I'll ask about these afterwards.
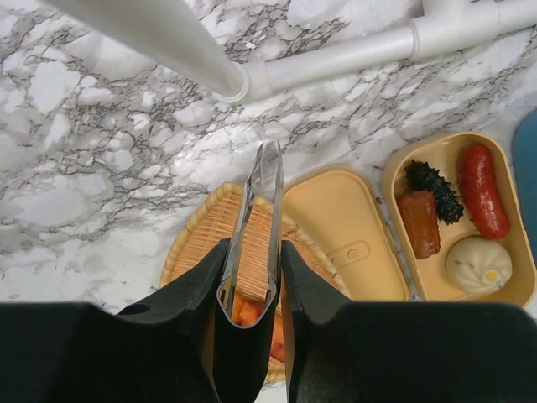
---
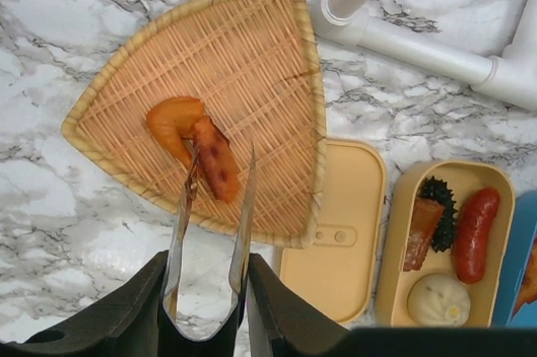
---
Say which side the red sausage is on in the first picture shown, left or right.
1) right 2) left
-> 1
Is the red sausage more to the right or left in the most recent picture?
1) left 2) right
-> 2
